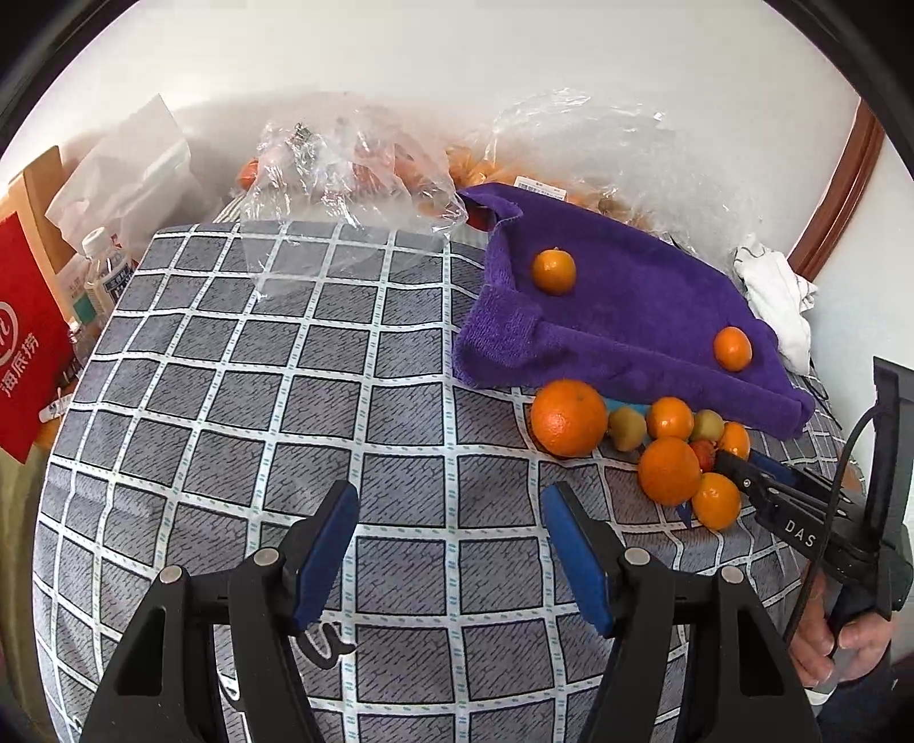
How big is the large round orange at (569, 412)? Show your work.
Actual span ≈ 3.9 cm
Endpoints: (567, 457), (571, 379)
Span in pixels = √((571 − 567)² + (457 − 379)²) = 78 px
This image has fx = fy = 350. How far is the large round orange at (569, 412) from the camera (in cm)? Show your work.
Distance = focal length × actual span / span in pixels = 350 × 3.9 / 78 = 17.5 cm
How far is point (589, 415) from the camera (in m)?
0.16
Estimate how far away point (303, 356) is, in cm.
18.0
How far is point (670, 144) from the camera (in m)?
0.32
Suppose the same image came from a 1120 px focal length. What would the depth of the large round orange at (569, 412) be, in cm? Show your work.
Distance = focal length × actual span / span in pixels = 1120 × 3.9 / 78 = 56.0 cm
